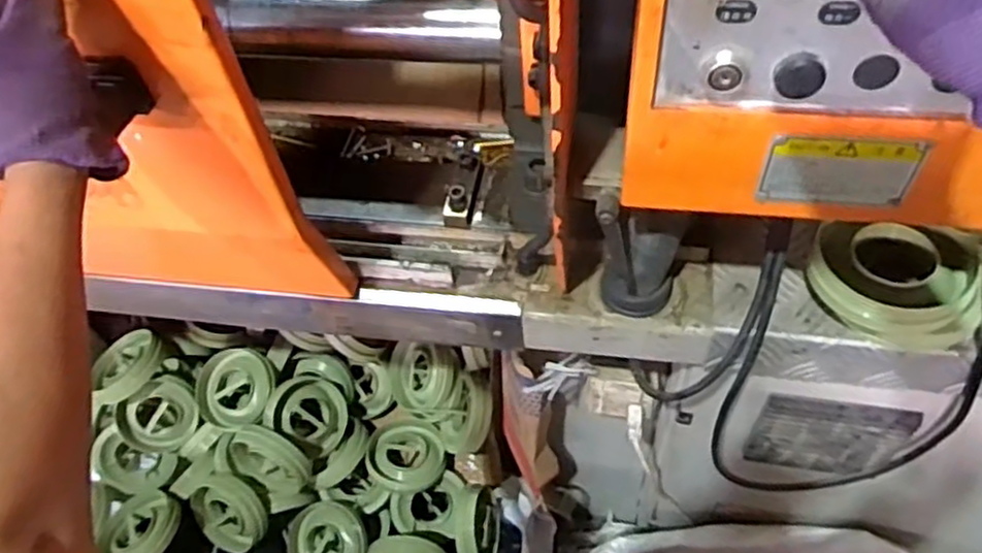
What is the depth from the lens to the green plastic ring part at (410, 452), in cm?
123.6
